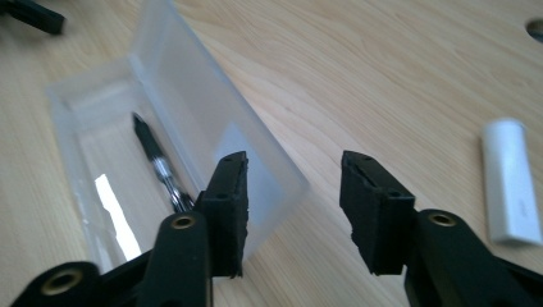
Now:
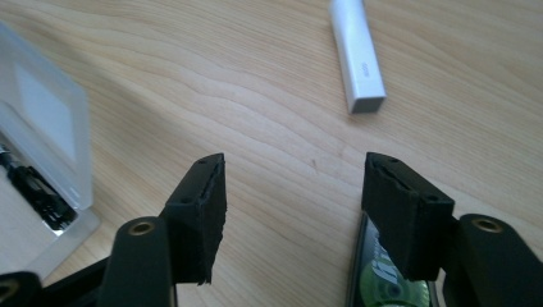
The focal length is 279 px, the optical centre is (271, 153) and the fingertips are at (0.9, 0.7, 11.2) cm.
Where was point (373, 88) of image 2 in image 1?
[529, 231]
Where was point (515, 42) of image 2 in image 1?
out of view
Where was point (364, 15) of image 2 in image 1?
[525, 150]
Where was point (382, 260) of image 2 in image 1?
out of view
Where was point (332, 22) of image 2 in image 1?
[484, 142]
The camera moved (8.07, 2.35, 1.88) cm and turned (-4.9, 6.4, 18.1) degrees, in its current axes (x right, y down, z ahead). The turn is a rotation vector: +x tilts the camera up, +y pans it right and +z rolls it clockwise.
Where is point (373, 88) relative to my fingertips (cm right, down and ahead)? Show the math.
In image 1: (529, 231)
Lens distortion: small
Without the rotation = (529, 231) rotated by (4.9, -6.4, -18.1) degrees = (482, 130)
Parallax in x = 482 - 373 = 109 px
Pixels from centre = 482 - 271 = 211 px
Depth = (focal length * move right - pixels from centre * move ahead) / parallax = (279 * 8.07 - 211 * 1.88) / 109 = (2251.53 - 396.68) / 109 = 1854.85 / 109 = 17.0 cm
Right of the camera = (x - centre x) * depth / focal length = (373 - 271) * 17.0 / 279 = 6.2 cm
Down from the camera = (y - centre y) * depth / focal length = (88 - 153) * 17.0 / 279 = -4.0 cm
Offset = (right, down, depth) - fingertips = (6.2, -4.0, 17.0) - (0.9, 0.7, 11.2) = (5.3, -4.7, 5.8) cm
Is that point where the fingertips would close? no
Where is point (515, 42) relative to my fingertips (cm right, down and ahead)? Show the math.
In image 1: out of view, so can't triangulate
Depth by eye ≈ 20.2 cm
Right of the camera = (x - centre x) * depth / focal length = (515 - 271) * 20.2 / 279 = 17.7 cm
Down from the camera = (y - centre y) * depth / focal length = (42 - 153) * 20.2 / 279 = -8.0 cm
Offset = (right, down, depth) - fingertips = (17.7, -8.0, 20.2) - (0.9, 0.7, 11.2) = (16.8, -8.7, 9.0) cm
Is that point where the fingertips would close? no
